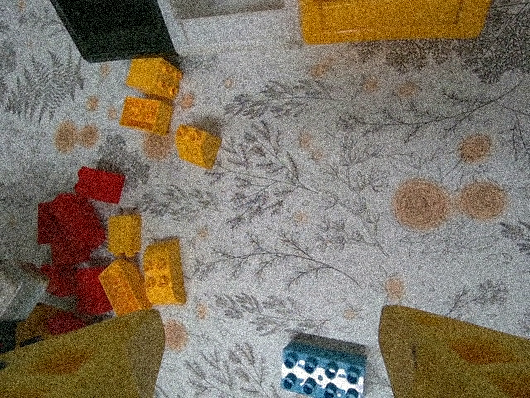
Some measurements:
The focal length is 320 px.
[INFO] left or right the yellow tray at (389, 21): right
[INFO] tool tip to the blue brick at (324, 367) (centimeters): 18.2
